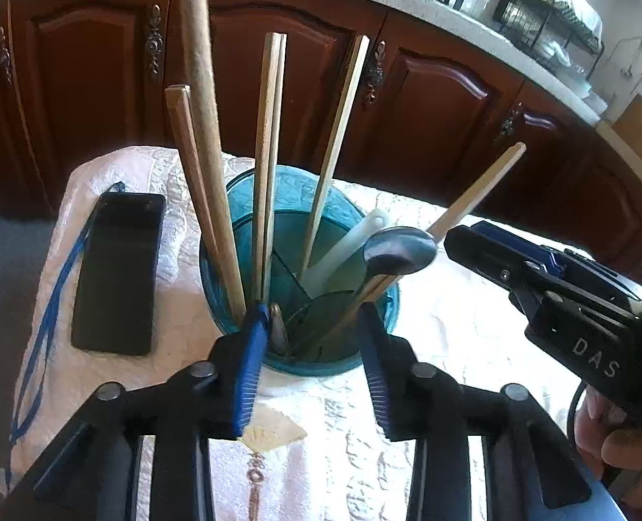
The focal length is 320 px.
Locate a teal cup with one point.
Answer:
[242,245]

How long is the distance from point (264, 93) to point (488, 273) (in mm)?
147

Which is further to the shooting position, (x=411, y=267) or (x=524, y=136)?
(x=524, y=136)

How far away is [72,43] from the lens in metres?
0.361

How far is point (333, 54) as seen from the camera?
0.511 metres

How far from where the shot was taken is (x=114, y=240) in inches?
9.75

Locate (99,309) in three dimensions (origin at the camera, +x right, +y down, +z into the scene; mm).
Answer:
(-186, 45, 218)

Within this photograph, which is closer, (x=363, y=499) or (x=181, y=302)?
(x=363, y=499)

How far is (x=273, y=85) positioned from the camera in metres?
0.154

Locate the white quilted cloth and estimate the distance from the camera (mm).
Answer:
[443, 322], 331 mm

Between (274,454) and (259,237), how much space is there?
0.163 metres

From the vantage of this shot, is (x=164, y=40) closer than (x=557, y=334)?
No

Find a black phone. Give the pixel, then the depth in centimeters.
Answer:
(120, 271), 23.9 centimeters

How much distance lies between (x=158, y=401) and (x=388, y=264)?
134 mm

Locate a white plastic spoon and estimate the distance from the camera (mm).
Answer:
[346,250], 214 mm

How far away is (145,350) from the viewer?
220 mm

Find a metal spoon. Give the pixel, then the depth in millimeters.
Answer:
(400, 248), 161 millimeters

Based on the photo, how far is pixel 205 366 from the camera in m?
0.083

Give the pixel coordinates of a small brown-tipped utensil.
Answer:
[279, 330]

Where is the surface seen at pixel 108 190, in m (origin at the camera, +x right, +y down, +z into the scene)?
(-0.218, -0.068, 0.266)

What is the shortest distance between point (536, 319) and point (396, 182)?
2.485ft

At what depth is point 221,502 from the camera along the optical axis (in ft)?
0.561

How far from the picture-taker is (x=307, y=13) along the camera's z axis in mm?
435
